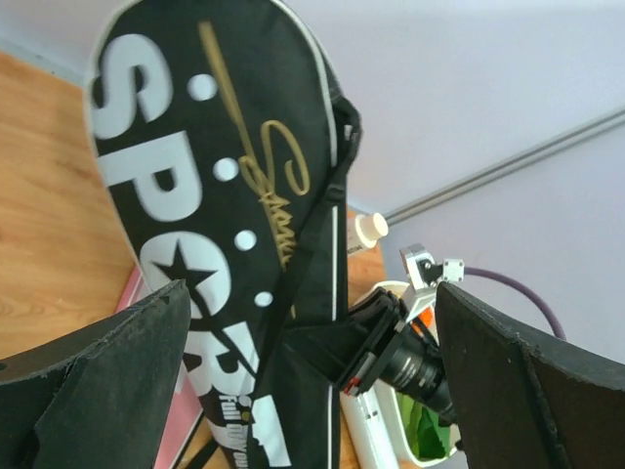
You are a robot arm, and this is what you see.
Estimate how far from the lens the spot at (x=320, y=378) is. 42.1 cm.
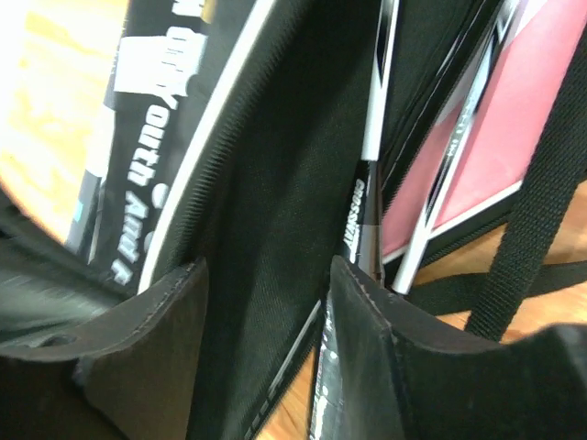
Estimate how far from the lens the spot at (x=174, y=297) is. 10.1 cm.
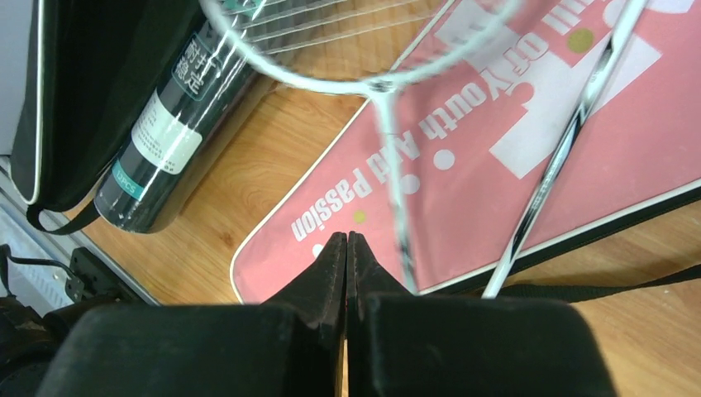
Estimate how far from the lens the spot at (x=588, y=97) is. 17.7 cm.
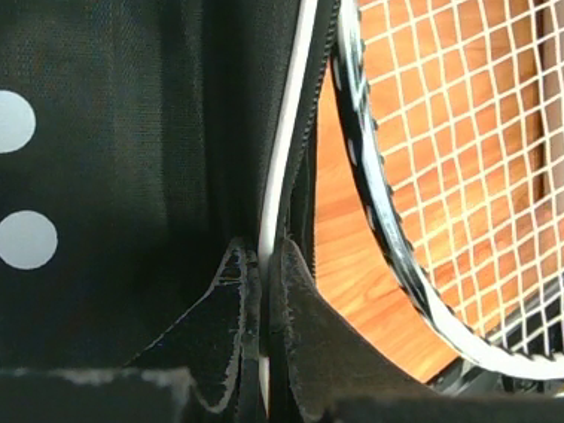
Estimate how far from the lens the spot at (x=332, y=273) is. 31.8 cm.
